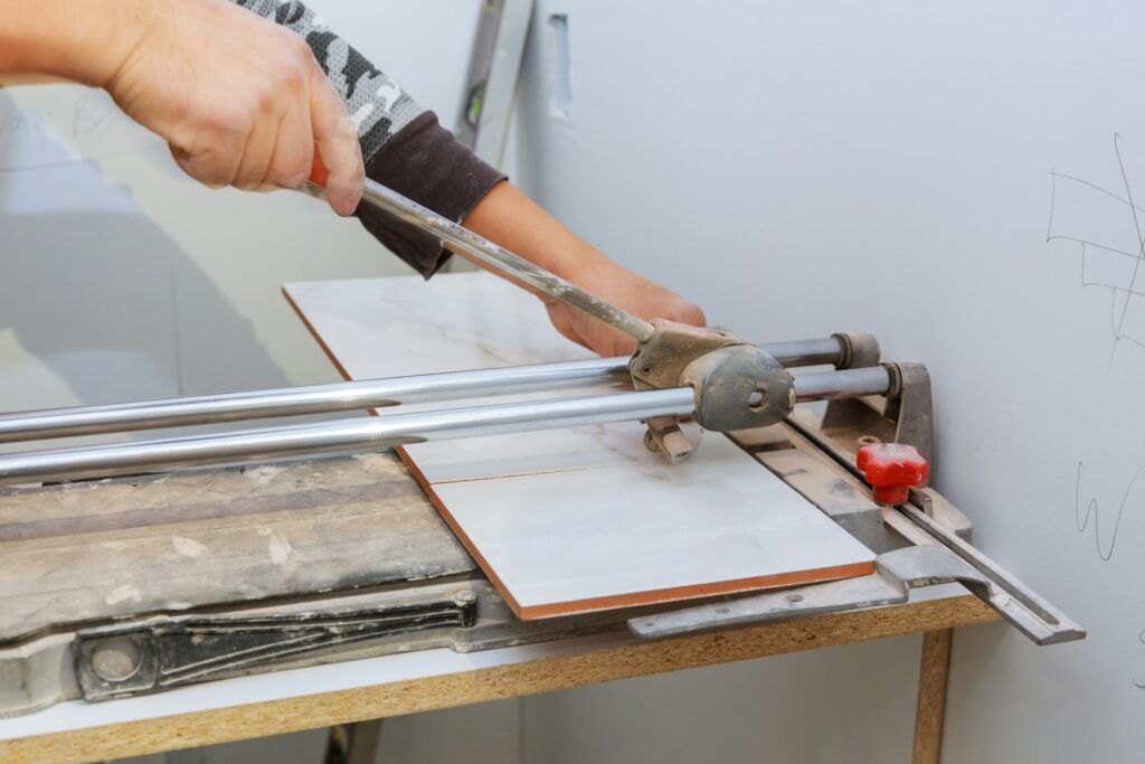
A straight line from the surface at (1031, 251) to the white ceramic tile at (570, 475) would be 333 millimetres long.
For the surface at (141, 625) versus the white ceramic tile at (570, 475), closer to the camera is the surface at (141, 625).
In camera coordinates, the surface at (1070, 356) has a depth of 1104 millimetres.
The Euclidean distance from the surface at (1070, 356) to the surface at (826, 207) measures 291 millimetres.
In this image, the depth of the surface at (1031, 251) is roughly 1128 millimetres.
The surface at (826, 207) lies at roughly 1344 millimetres from the camera.
